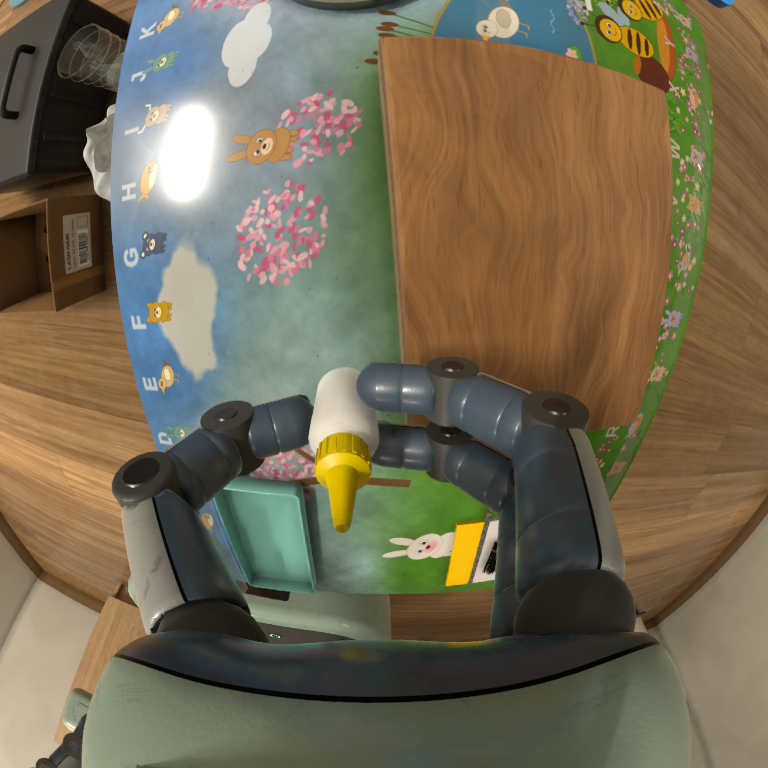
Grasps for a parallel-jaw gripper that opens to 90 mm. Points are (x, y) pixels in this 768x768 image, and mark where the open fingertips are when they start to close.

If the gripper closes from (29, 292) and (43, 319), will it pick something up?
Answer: No

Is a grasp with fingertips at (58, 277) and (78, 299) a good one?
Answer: Yes

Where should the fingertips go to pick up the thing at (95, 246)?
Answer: [[34, 318], [39, 292]]

